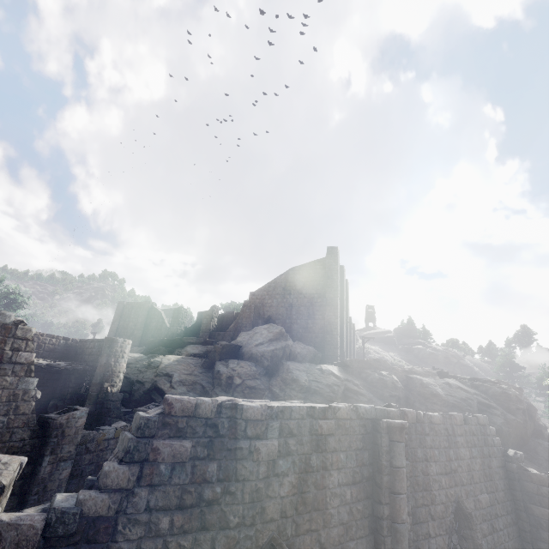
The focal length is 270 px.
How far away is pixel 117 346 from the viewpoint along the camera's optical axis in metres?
19.6

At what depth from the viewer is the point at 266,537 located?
6133 millimetres

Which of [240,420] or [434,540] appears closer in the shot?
[240,420]

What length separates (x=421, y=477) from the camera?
951 cm

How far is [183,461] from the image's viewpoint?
18.5 feet

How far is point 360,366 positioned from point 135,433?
20471 mm

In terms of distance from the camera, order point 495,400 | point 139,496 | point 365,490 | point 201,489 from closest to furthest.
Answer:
point 139,496
point 201,489
point 365,490
point 495,400

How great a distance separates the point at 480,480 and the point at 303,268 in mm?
22782

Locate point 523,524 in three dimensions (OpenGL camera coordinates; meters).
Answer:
(10.85, -10.89, -11.95)

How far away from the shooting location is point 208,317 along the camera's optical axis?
32875 mm

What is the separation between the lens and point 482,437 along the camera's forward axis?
12.3 m

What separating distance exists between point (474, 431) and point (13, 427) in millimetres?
19204

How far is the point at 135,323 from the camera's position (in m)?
36.7

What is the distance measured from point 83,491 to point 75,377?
19565mm

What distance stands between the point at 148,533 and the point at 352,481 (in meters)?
5.44

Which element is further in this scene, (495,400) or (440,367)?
(440,367)

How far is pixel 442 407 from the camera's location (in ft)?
65.6

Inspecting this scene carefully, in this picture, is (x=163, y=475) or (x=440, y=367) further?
(x=440, y=367)

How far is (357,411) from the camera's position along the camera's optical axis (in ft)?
28.2

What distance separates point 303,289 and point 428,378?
46.6 feet

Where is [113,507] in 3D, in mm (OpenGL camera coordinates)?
(-2870, -4156, -4898)

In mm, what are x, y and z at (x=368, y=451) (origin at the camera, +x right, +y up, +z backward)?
(2895, -5460, -8461)

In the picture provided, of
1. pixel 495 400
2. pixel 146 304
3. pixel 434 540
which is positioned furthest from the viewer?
pixel 146 304
